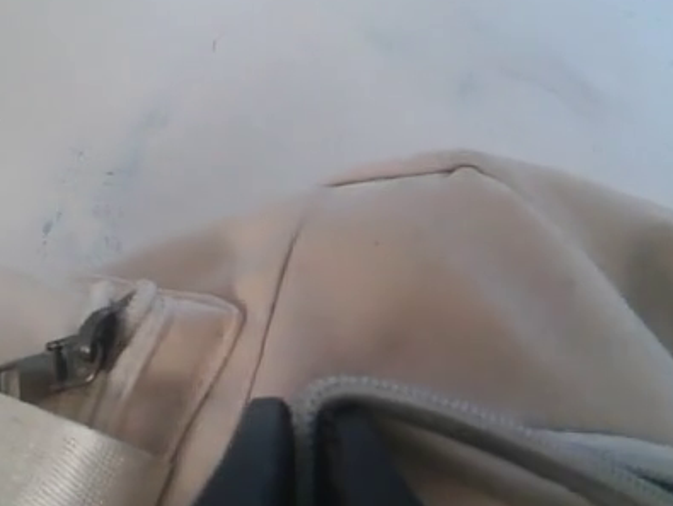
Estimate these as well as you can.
> What is the distance between the camera and the spot at pixel [370, 397] (centimeters)? Roughly is fine. Just the number.
12
> How much distance lies between the spot at pixel [53, 239] and the spot at pixel [9, 79], point to point (centimeters)? Roughly is fine. Just the number.
8
> depth of the spot at pixel [9, 79]
In centimeters, please. Roughly is fine. Just the number.
36
> Tell me the distance from the viewpoint to the spot at pixel [614, 38]. In centimeters, please. Roughly is fine. Just the number.
50
> If I'm looking through this camera, how far away is the spot at pixel [537, 51] (centimeters)? Roughly is fine. Just the number.
48
> Taking depth into account, what's the distance between the spot at pixel [614, 38] and the spot at pixel [385, 99] (centimeters)? Roughly is fine. Just the number.
17
> From where the camera is, is the spot at pixel [428, 142] the more distant one compared to the spot at pixel [53, 239]? Yes or no?
yes
> Camera distance of the spot at pixel [385, 99] (centimeters)? Roughly is fine. Just the number.
42
